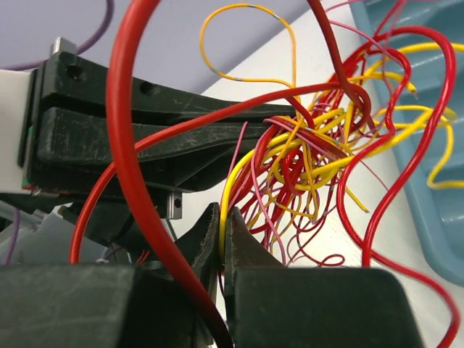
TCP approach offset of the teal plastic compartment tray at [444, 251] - 14 millimeters
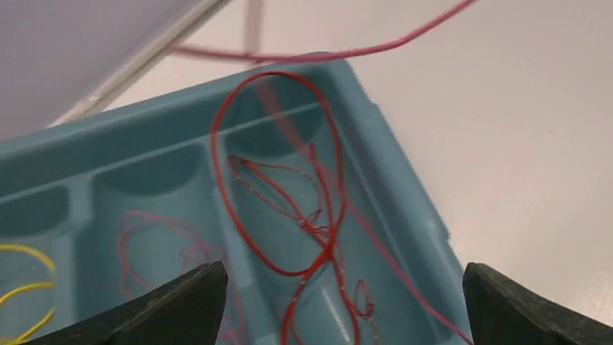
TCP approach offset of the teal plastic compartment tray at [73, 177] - 192 millimeters
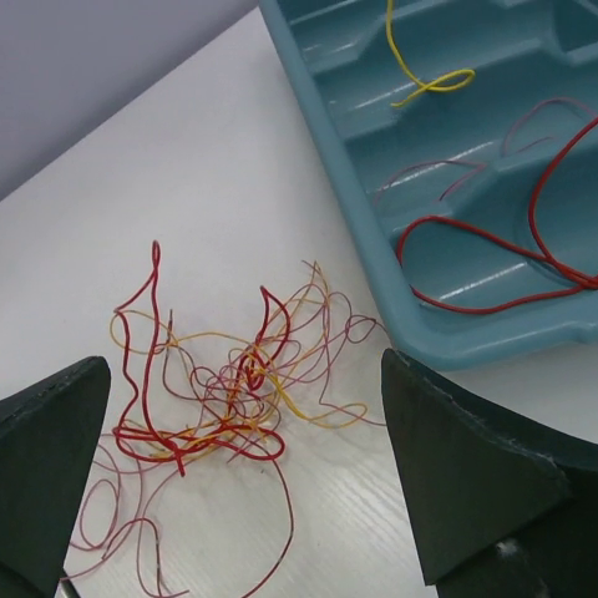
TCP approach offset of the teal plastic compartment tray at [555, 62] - 322 millimeters
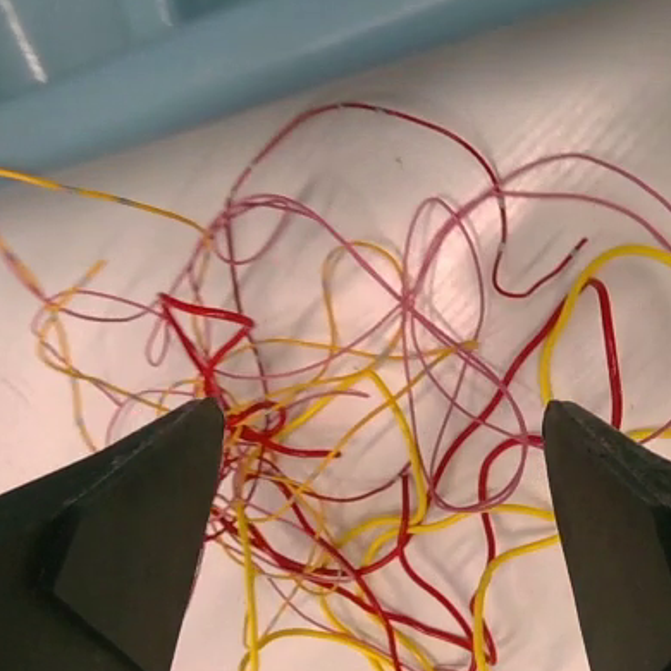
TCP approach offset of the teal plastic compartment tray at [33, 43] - 153 millimeters
